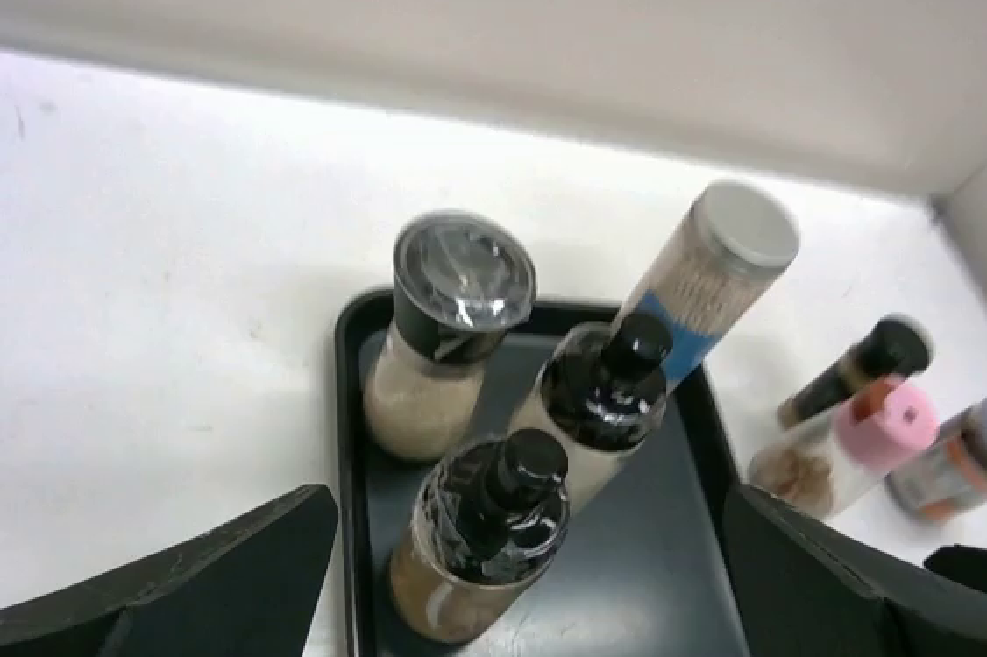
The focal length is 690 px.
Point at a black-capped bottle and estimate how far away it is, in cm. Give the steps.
Position in the image: (598, 396)
Edge pixels: (550, 356), (645, 440)
Size in the image = √((645 - 550)² + (440 - 356)²) = 127 px
Actual size ≈ 5.8 cm
Depth = focal length × actual size / size in the image = 690 × 5.8 / 127 = 31.5 cm
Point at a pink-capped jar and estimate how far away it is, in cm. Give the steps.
Position in the image: (824, 463)
Edge pixels: (820, 414), (870, 486)
Size in the image = √((870 - 820)² + (486 - 414)²) = 88 px
Actual size ≈ 5.1 cm
Depth = focal length × actual size / size in the image = 690 × 5.1 / 88 = 40.0 cm
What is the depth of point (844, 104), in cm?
62.7
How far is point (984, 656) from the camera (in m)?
0.060
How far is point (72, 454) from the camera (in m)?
0.325
